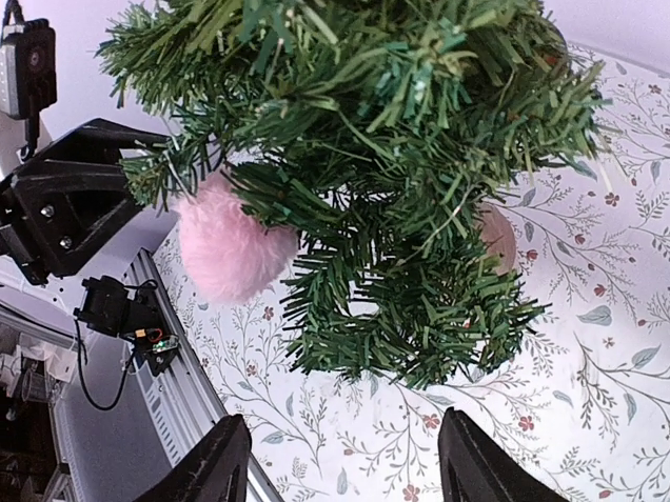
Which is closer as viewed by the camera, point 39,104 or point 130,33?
point 130,33

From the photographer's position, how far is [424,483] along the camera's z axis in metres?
0.28

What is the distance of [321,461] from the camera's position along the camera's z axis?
1.093ft

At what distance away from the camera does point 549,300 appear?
291 millimetres

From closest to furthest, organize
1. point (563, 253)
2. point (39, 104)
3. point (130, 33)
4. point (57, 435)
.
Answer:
1. point (130, 33)
2. point (39, 104)
3. point (563, 253)
4. point (57, 435)

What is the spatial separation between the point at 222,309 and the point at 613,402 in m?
0.49

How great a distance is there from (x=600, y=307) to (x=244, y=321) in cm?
42.0

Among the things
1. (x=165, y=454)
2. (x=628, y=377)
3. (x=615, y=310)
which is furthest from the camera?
(x=165, y=454)

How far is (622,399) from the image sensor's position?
21.9 centimetres

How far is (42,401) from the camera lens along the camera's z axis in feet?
2.34

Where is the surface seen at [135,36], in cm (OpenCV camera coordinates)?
(-7.9, -8.5, 10.9)

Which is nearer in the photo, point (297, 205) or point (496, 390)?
point (297, 205)

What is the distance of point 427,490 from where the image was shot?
0.27 metres

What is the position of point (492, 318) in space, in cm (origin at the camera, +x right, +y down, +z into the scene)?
(6.1, 2.6, 12.8)

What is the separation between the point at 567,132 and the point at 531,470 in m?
0.29

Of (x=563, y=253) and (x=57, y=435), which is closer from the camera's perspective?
(x=563, y=253)

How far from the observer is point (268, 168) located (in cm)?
13.4

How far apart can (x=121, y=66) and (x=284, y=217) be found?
0.294ft

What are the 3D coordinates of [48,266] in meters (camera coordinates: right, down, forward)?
(-0.163, 0.009, 0.160)

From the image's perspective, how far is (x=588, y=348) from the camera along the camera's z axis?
0.834 feet

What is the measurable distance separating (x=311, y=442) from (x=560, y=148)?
0.36m

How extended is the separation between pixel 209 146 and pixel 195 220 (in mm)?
30

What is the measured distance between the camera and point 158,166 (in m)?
0.13
